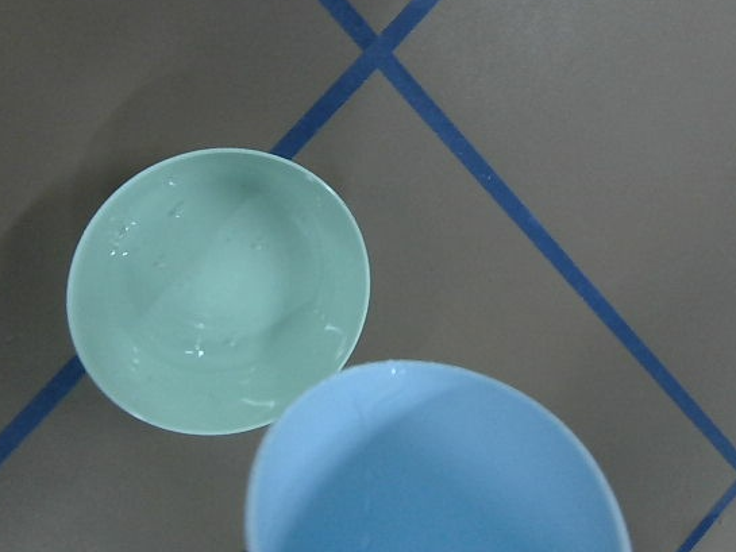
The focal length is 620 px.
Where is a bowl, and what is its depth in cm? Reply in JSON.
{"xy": [216, 298], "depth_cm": 29.0}
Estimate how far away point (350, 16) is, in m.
0.29
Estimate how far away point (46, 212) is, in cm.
26.9
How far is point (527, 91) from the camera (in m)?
0.33
